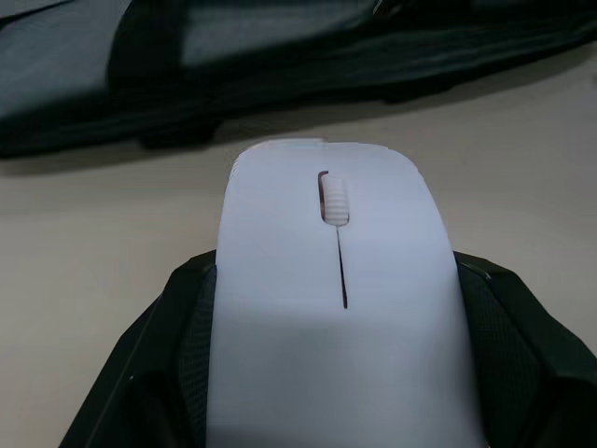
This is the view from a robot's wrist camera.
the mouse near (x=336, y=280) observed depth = 0.073 m
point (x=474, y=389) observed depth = 0.068 m
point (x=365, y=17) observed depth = 0.170 m
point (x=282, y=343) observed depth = 0.068 m
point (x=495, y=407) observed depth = 0.063 m
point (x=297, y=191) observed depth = 0.088 m
